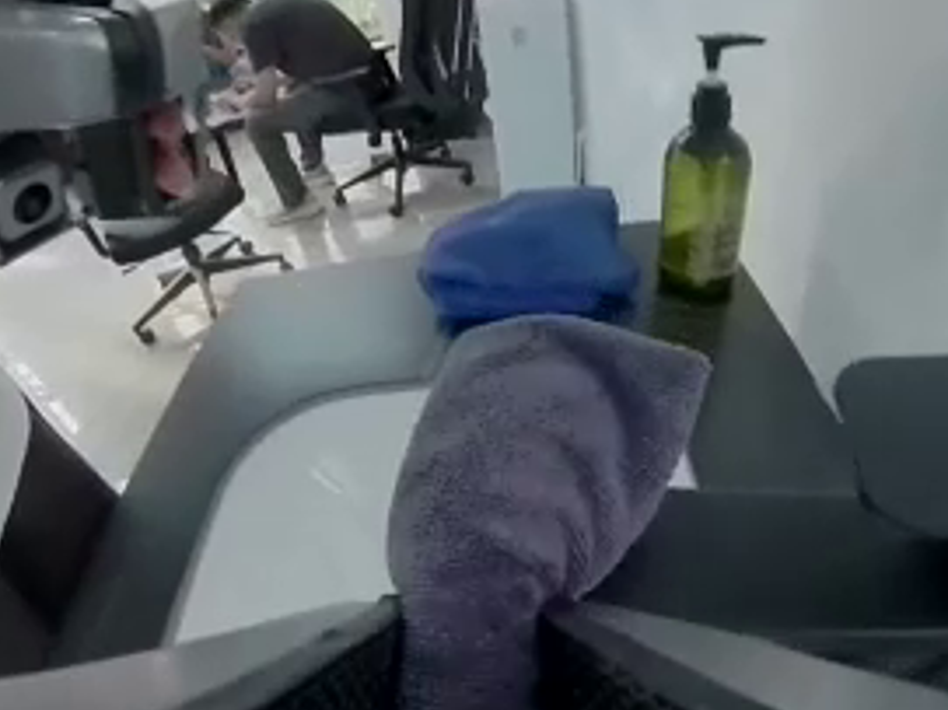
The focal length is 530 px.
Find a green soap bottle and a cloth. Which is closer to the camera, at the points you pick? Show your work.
Green soap bottle: at (708, 162), depth ≈ 31.5 cm
Cloth: at (543, 250), depth ≈ 38.5 cm
Compare the depths: 31.5 < 38.5
Closer to the camera: green soap bottle
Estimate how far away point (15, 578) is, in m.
0.26
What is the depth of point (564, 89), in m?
1.63
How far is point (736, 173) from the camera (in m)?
0.32
